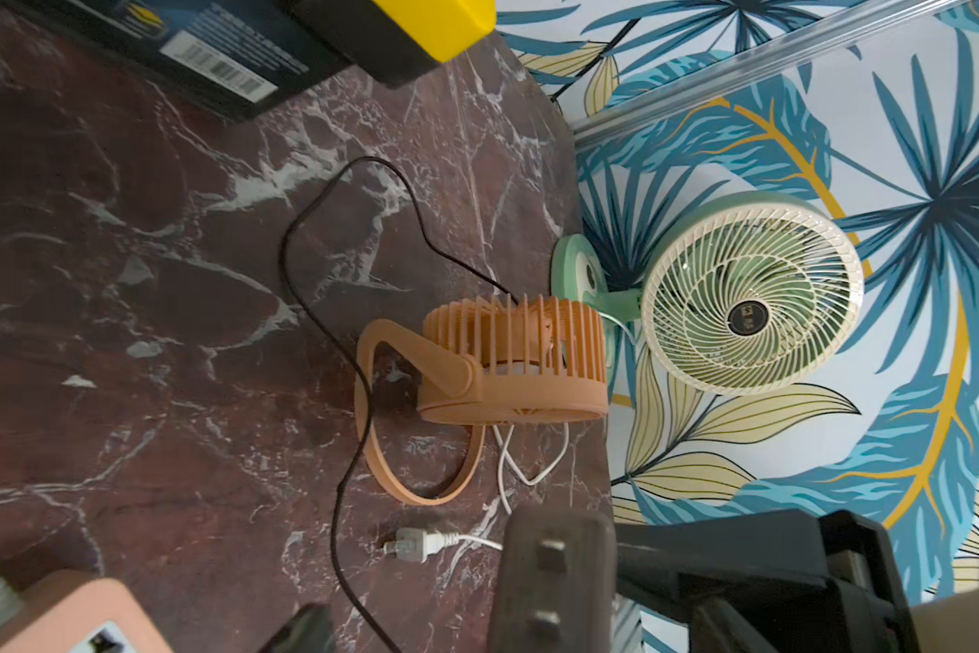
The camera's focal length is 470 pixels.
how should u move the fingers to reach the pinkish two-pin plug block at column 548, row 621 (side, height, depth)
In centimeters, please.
0.8 cm to the right; 0.5 cm down; 0.3 cm forward
